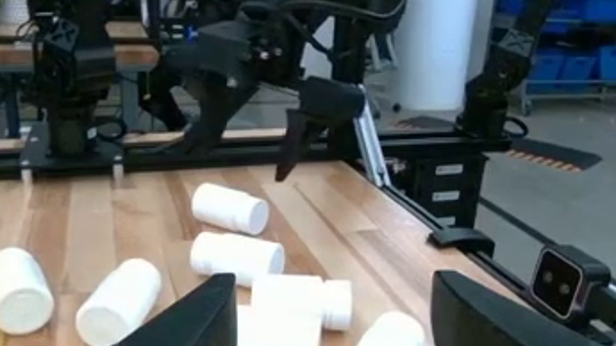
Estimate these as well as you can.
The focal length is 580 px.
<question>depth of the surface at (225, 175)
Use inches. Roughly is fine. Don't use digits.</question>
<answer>twenty-nine inches</answer>
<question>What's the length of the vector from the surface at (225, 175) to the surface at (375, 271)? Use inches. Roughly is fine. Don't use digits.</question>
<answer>eleven inches</answer>
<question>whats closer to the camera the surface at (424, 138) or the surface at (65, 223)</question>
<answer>the surface at (65, 223)</answer>
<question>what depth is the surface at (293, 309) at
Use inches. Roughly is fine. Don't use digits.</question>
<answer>sixteen inches</answer>
